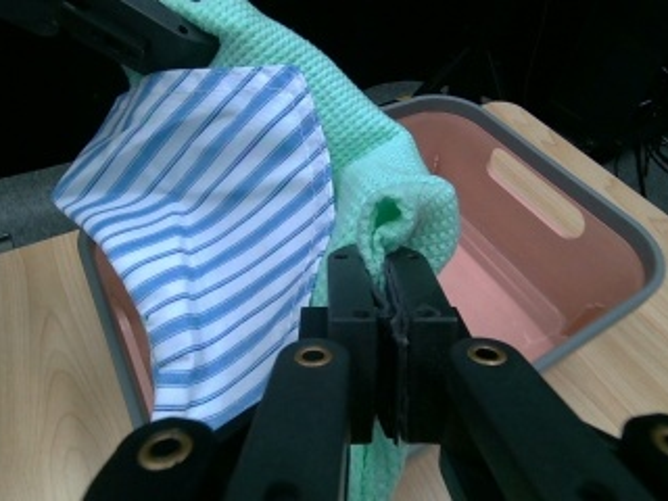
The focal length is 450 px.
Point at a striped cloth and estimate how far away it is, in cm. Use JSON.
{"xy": [193, 191], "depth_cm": 14.0}
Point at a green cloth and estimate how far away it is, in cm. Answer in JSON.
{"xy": [395, 201], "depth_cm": 10.7}
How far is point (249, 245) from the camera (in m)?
0.132
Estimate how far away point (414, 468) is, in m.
0.248
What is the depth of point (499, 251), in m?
0.339
